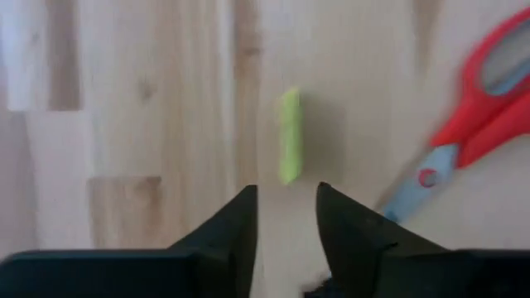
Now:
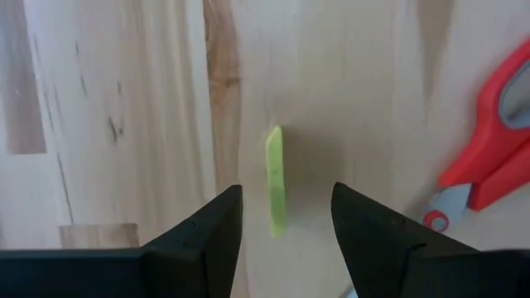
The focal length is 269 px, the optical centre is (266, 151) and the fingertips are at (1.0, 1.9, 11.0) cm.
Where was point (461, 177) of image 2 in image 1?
[449, 138]
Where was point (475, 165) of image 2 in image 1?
[461, 127]
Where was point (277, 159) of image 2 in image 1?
[288, 117]
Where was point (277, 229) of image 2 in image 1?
[289, 178]
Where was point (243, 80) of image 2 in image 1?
[264, 51]
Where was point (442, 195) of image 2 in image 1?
[433, 155]
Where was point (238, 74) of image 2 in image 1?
[259, 46]
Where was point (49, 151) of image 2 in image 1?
[85, 108]
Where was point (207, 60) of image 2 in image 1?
[233, 31]
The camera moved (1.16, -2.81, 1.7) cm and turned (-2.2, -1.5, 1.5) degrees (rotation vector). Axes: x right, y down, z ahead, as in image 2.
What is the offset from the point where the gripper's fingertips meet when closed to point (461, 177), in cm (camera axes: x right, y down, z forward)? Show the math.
In image 1: (449, 138)
Lens distortion: small
Corrected for the turn = (449, 138) rotated by (2.2, 1.5, -1.5) degrees = (460, 122)
Shift in y = 122 - 177 = -55 px
Pixels from centre = 122 - 151 = -29 px
Depth = (focal length * move down - pixels from centre * move ahead) / shift = (269 * (-2.81) - (-29) * 1.7) / (-55) = (-755.89 - (-49.3)) / (-55) = -706.59 / (-55) = 12.8 cm
Right of the camera ~ 9.4 cm
Down from the camera ~ 1.3 cm
From the fingertips = (right, down, depth) - fingertips = (9.4, 1.3, 12.8) - (1.0, 1.9, 11.0) = (8.4, -0.6, 1.8) cm
Between the fingers? no
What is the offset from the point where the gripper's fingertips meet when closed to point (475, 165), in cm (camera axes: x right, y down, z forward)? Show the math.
In image 1: (461, 127)
Lens distortion: small
Corrected for the turn = (461, 127) rotated by (2.2, 1.5, -1.5) degrees = (472, 111)
Shift in y = 111 - 165 = -54 px
Pixels from centre = 111 - 151 = -40 px
Depth = (focal length * move down - pixels from centre * move ahead) / shift = (269 * (-2.81) - (-40) * 1.7) / (-54) = (-755.89 - (-68)) / (-54) = -687.89 / (-54) = 12.7 cm
Right of the camera = (x - centre x) * depth / focal length = (475 - 266) * 12.7 / 269 = 9.9 cm
Down from the camera = (y - centre y) * depth / focal length = (165 - 151) * 12.7 / 269 = 0.7 cm
From the fingertips = (right, down, depth) - fingertips = (9.9, 0.7, 12.7) - (1.0, 1.9, 11.0) = (8.9, -1.2, 1.7) cm
Between the fingers? no
